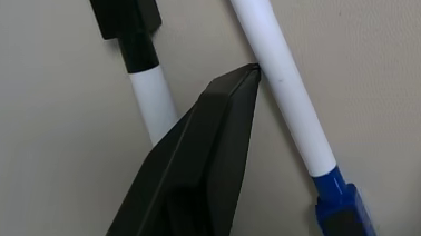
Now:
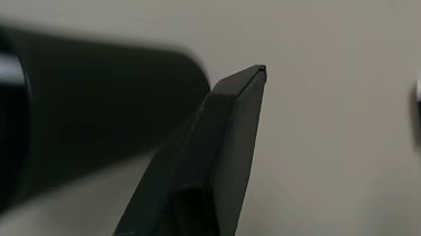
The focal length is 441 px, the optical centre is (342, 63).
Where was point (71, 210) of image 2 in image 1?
out of view
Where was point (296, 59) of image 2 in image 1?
out of view
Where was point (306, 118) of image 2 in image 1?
out of view
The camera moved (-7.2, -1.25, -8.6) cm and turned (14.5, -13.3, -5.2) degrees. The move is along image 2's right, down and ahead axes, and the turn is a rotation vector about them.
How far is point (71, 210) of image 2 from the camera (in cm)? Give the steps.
Same point in image 1: out of view, so can't triangulate
Depth by eye ≈ 30.7 cm
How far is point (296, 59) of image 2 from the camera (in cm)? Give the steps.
Same point in image 1: out of view, so can't triangulate
Depth by eye ≈ 26.4 cm
